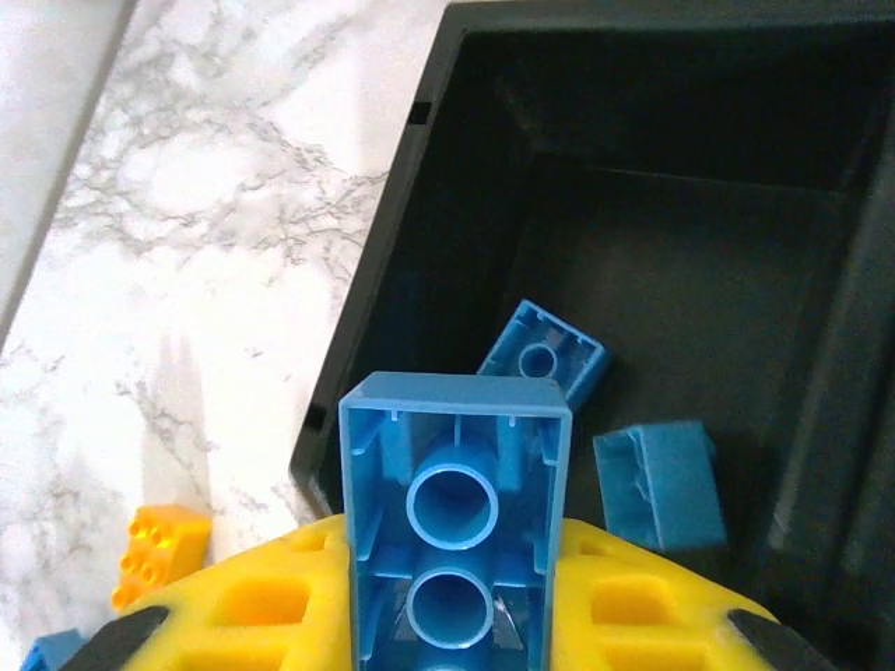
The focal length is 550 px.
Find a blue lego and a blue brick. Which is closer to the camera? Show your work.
Blue lego: pixel (455, 460), depth: about 7.7 cm
Blue brick: pixel (539, 345), depth: about 18.3 cm
Depths: 7.7 < 18.3
Closer: blue lego
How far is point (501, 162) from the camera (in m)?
0.19
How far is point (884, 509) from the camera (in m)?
0.09
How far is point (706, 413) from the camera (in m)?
0.18
